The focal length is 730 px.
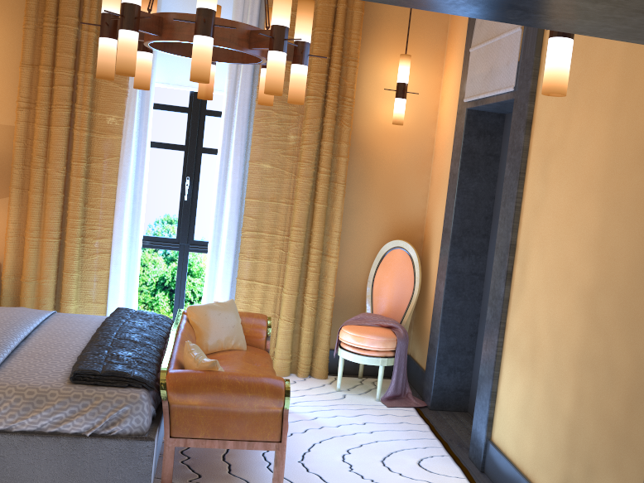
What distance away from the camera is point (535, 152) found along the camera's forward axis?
394 centimetres

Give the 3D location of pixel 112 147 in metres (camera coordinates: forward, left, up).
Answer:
(5.41, 1.53, 0.69)

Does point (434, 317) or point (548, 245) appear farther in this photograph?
point (434, 317)

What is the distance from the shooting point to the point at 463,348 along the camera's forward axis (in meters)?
5.25

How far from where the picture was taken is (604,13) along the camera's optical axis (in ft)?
6.17

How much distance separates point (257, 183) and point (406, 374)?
1813 millimetres

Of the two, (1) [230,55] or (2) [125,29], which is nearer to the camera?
(2) [125,29]

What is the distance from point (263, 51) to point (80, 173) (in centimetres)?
227

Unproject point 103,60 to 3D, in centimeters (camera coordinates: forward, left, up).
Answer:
(365, 108, 89)

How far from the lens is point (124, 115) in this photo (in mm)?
5409

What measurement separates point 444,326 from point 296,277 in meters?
1.19

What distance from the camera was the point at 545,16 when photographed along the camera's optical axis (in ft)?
6.51

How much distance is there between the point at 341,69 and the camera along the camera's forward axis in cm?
558

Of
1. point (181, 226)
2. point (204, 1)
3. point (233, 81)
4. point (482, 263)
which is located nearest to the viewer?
point (204, 1)

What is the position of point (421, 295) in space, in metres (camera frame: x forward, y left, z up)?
(5.86, -0.80, -0.43)

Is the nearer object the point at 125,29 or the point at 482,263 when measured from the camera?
the point at 125,29

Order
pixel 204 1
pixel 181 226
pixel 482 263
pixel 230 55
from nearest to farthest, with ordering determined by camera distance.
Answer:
1. pixel 204 1
2. pixel 230 55
3. pixel 482 263
4. pixel 181 226

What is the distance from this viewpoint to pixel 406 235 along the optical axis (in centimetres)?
594

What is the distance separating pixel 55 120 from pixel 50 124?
6cm

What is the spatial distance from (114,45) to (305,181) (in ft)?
7.05

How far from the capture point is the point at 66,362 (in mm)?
3649

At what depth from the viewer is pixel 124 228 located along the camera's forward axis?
5.49m

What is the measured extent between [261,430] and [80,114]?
290cm
